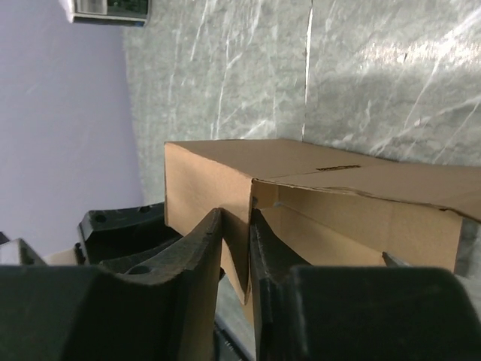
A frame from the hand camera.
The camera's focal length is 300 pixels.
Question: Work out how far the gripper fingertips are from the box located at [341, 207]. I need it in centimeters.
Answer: The gap between the jaw tips and the box located at [341, 207] is about 9.9 cm.

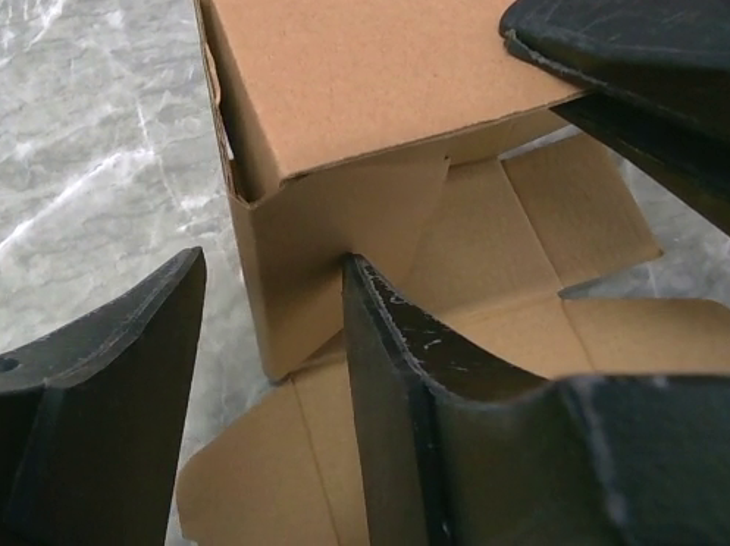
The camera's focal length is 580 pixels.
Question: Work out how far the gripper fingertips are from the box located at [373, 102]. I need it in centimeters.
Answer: The gap between the jaw tips and the box located at [373, 102] is about 5.7 cm.

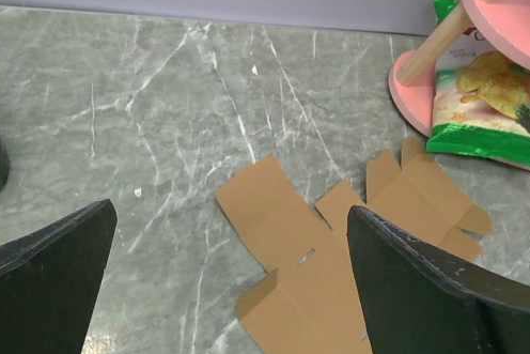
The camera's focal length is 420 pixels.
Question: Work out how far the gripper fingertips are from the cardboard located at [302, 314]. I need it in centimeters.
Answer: The gap between the jaw tips and the cardboard located at [302, 314] is about 34.3 cm.

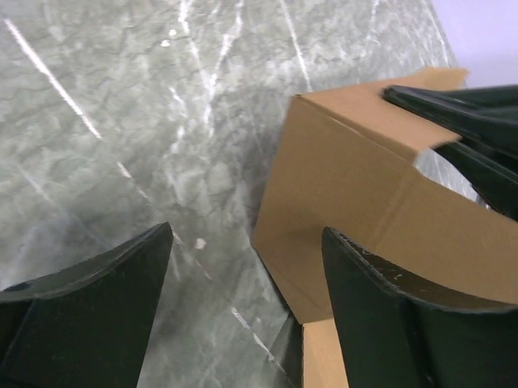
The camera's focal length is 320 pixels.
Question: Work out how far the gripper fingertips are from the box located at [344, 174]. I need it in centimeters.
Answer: The gap between the jaw tips and the box located at [344, 174] is about 5.3 cm.

